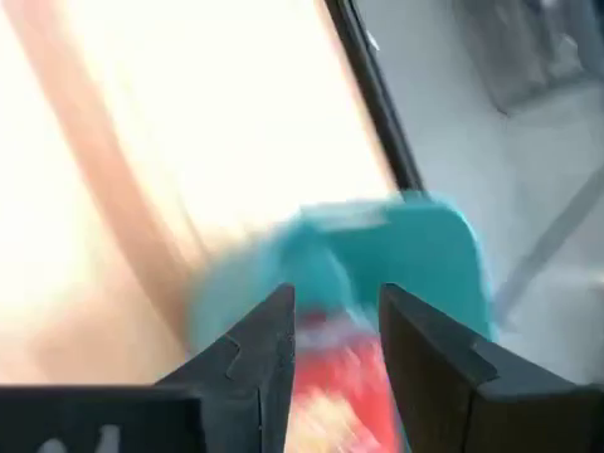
how far apart the spot at pixel [515, 49] and the spot at pixel [347, 146]
Measure in cm. 284.1 cm.
Is the spot at pixel [375, 83] less than 20 cm away from where the picture was taken? True or false? False.
Need depth of the spot at pixel [189, 371] from the camera. Measure in cm. 6.1 cm.
Please report the distance between the lens and the spot at pixel [347, 146]. Measure in cm. 39.3 cm.
Calculate the distance from the spot at pixel [375, 83] to the spot at pixel [278, 379]. Measure in cm. 38.9 cm.
